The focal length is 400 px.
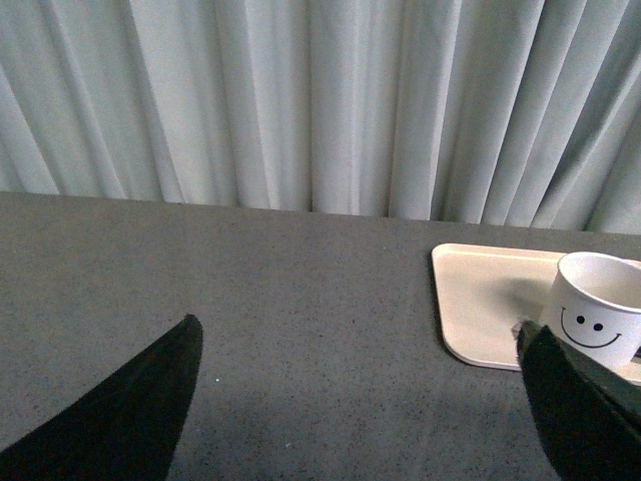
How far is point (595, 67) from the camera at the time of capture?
19.78 inches

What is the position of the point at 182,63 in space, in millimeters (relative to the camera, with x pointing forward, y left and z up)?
(589, 204, 271)

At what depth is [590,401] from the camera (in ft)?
0.24

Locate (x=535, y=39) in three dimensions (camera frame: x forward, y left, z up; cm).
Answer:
(49.8, -27.1, 26.0)

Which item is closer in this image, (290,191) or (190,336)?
(190,336)

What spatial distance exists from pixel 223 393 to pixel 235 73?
0.44 metres

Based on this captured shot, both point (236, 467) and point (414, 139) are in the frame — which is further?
point (414, 139)

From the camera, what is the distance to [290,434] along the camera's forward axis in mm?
330

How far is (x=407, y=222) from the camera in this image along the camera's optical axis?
670 mm

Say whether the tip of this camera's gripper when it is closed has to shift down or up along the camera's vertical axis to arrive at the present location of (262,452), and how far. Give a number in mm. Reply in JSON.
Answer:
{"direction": "down", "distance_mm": 143}

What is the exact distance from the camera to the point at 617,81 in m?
0.53

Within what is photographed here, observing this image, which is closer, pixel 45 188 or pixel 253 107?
pixel 253 107

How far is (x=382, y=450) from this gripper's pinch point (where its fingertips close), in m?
0.26

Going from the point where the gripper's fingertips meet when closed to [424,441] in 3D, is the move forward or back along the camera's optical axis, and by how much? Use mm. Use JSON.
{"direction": "forward", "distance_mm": 225}

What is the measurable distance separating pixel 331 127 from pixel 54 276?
435 millimetres

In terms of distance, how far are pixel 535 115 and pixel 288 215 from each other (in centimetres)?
40.0

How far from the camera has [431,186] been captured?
2.104 ft

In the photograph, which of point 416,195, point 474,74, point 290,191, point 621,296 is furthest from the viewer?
point 290,191

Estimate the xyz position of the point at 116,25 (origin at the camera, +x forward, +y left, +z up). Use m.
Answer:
(0.564, 0.290, 0.315)

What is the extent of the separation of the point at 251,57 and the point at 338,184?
228 millimetres

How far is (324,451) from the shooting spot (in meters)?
0.32

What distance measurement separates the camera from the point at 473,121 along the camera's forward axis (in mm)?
585

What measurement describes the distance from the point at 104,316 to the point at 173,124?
0.32 m

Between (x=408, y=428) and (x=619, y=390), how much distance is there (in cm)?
29.3

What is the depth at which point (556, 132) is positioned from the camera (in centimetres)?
55.9

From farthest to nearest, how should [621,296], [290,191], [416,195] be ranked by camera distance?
[290,191], [416,195], [621,296]

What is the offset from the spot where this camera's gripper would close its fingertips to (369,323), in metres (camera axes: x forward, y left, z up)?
(0.347, -0.046, -0.065)
